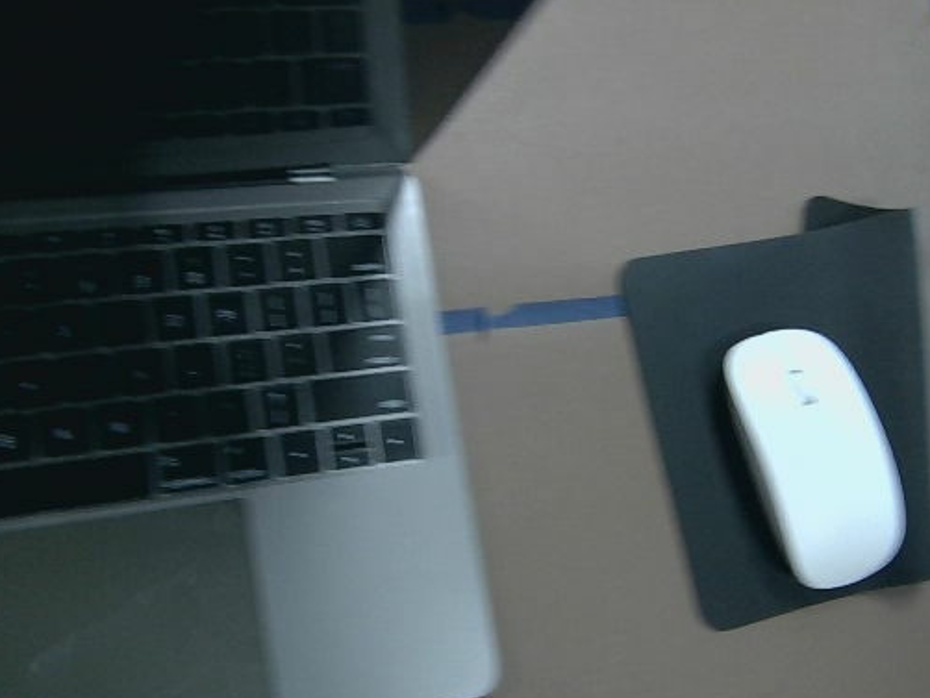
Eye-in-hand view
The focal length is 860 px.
Q1. With the mouse as reference, answer right or left: where is the keyboard @ (58, 371) in the image?
A1. left

Q2. Which side of the laptop is the mouse on in the image, left or right?
A2. right

Q3. Is the mouse over 1.9 inches across?
A3. yes

Q4. In the camera image, is the laptop up or down from the keyboard @ (58, 371)?
A4. down

